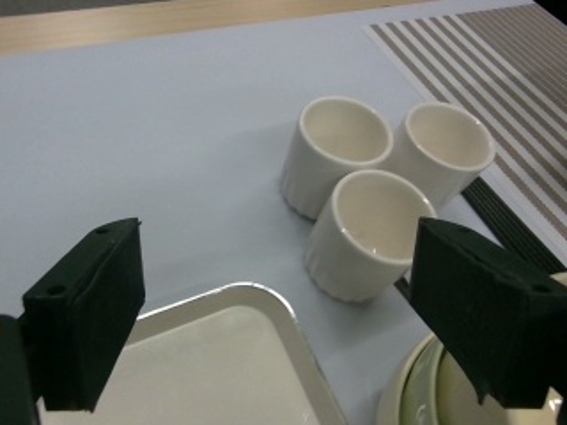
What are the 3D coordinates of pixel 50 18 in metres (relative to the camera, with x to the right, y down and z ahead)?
(-0.249, -0.208, 0.387)

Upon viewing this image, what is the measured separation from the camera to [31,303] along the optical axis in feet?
0.20

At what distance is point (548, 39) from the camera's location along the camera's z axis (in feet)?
1.72

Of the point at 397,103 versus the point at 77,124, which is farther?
the point at 397,103

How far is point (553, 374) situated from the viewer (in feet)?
0.23

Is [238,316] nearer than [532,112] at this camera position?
Yes

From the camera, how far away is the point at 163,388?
204mm

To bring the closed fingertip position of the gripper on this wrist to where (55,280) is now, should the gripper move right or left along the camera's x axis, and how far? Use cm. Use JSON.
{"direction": "left", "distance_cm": 4.0}

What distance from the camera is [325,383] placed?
0.21 metres

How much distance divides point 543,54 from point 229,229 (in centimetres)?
47.1

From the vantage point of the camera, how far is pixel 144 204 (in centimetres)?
27.1

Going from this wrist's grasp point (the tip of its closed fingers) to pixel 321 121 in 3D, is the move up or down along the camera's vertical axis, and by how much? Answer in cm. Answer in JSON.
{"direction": "up", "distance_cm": 7.2}

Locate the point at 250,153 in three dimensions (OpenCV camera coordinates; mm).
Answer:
(-28, -49, 317)

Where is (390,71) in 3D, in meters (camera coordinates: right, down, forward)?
(0.112, -0.149, 0.418)

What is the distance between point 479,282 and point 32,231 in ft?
0.86

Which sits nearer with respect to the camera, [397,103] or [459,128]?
[459,128]

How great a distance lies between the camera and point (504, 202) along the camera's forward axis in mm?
343

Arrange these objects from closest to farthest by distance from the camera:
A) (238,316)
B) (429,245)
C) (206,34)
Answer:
1. (429,245)
2. (238,316)
3. (206,34)

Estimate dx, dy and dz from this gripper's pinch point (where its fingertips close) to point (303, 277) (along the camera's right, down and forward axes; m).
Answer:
(0.014, 0.037, 0.153)

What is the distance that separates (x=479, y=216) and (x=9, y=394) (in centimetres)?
34.5

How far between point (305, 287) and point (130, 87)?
230 mm

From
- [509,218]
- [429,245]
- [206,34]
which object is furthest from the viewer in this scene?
[206,34]

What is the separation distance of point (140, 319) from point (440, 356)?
148 millimetres

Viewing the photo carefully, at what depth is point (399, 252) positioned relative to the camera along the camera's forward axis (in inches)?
9.98

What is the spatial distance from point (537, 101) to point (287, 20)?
28.7 centimetres

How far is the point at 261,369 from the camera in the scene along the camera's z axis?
221 millimetres

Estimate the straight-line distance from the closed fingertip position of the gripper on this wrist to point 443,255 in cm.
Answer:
4.4
